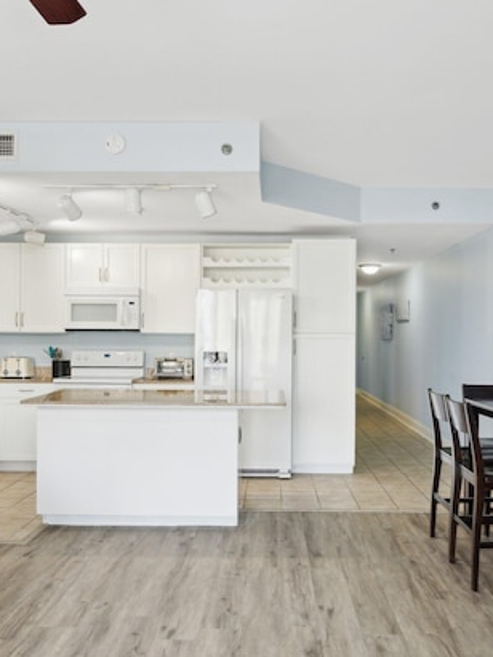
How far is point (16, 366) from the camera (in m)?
5.457
